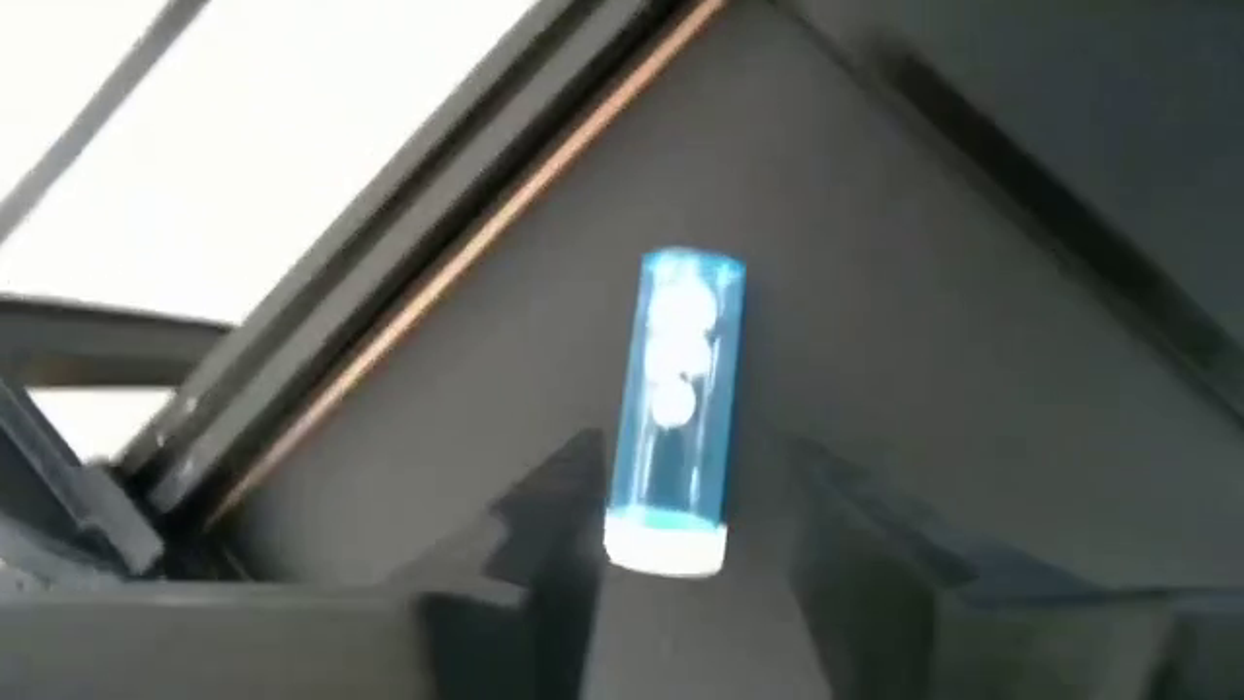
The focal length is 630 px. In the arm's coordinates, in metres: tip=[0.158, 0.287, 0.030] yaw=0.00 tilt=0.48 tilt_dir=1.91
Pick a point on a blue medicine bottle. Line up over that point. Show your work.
Blue medicine bottle: at (675, 413)
Spot straight below the gripper: (692, 459)
Gap right in the picture ≈ -0.003 m
Gap up in the picture ≈ 0.010 m
Picture right, in the arm's axes = (cos(yaw), sin(yaw)) = (cos(0.00), sin(0.00)) = (1.000, 0.000)
Picture up, in the arm's axes = (-sin(yaw), cos(yaw)) = (0.000, 1.000)
Move = gap right × picture right + gap up × picture up = -0.003 × (1.000, 0.000) + 0.010 × (0.000, 1.000) = (-0.003, 0.010) m
Target = tip + move = (0.158, 0.287) + (-0.003, 0.010) = (0.155, 0.297) m
Length of the move = √((-0.003)² + 0.010²) = 0.010 m
Lined up already (within 0.02 m)? 0.010 < 0.02, so yes
